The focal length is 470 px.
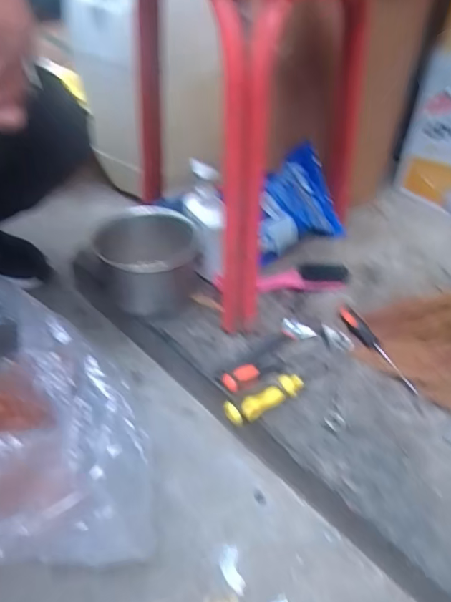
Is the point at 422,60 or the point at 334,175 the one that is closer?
the point at 422,60

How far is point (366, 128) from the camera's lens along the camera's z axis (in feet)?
3.07

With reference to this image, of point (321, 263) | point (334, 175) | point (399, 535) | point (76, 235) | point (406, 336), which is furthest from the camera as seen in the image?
point (76, 235)

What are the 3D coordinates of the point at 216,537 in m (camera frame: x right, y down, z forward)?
(-0.012, 0.307, 0.581)

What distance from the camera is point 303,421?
61.2cm

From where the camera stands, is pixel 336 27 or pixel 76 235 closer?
pixel 336 27

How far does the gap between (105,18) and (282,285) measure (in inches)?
21.83

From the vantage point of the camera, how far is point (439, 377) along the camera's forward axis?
2.084 ft

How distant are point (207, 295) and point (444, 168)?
1.756 feet

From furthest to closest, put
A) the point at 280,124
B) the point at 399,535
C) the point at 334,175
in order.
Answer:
the point at 334,175
the point at 280,124
the point at 399,535

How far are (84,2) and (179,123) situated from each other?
0.28 metres

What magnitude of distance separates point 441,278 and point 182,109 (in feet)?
1.74

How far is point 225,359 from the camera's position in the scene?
2.335 feet

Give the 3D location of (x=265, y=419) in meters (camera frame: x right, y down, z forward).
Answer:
(0.055, 0.161, 0.622)

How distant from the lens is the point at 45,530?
0.44 meters

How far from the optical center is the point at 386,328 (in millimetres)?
695

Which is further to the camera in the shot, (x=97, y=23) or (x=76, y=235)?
(x=76, y=235)

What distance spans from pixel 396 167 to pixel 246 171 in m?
0.56

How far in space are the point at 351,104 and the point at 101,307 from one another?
1.890 ft

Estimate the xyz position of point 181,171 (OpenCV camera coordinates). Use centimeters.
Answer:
(-8.5, -25.7, 99.7)

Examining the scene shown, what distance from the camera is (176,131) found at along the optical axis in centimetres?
87.9

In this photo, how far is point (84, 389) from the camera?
55.0 cm

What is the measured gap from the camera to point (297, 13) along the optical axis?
0.67 m
